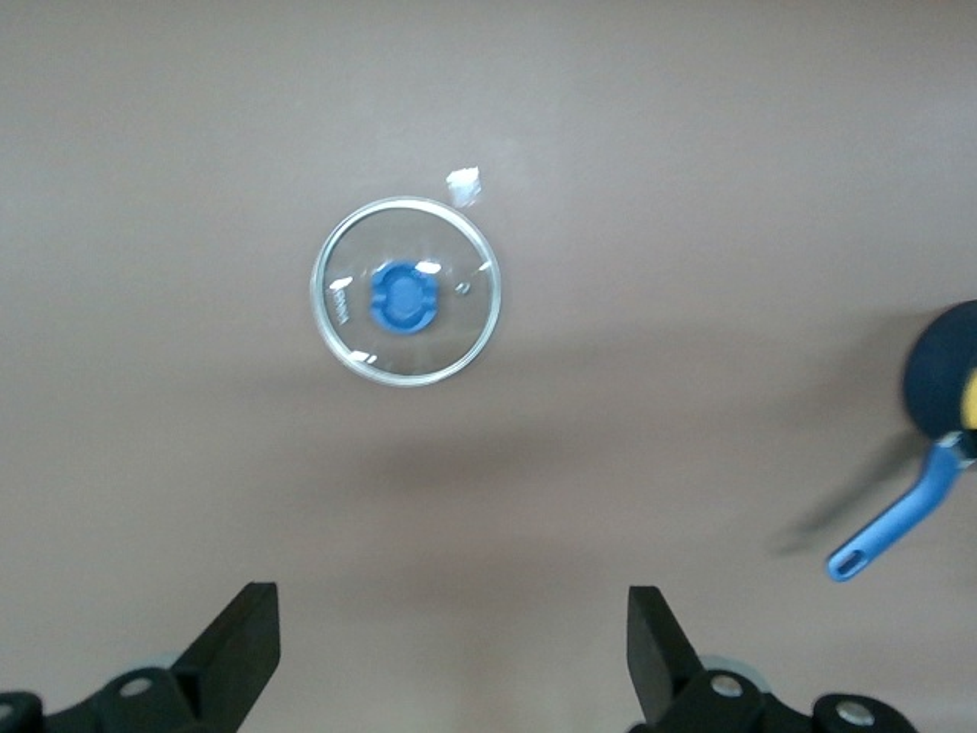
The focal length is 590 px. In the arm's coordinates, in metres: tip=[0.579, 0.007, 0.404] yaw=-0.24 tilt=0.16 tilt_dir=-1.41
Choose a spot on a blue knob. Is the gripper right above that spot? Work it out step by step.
Blue knob: pixel (405, 290)
Where the gripper would land: (455, 340)
Error right in the picture ≈ -0.040 m
Error up in the picture ≈ 0.052 m
Picture right, in the arm's axes = (cos(yaw), sin(yaw)) = (cos(-0.24), sin(-0.24)) = (0.971, -0.238)
Picture up, in the arm's axes = (-sin(yaw), cos(yaw)) = (0.238, 0.971)
Move = error right × picture right + error up × picture up = -0.040 × (0.971, -0.238) + 0.052 × (0.238, 0.971) = (-0.026, 0.060) m
Goal = tip + move = (0.579, 0.007) + (-0.026, 0.060) = (0.553, 0.067) m
Distance to move = √((-0.026)² + 0.060²) = 0.065 m
Lined up (within 0.02 m)? 0.065 ≥ 0.02, so no
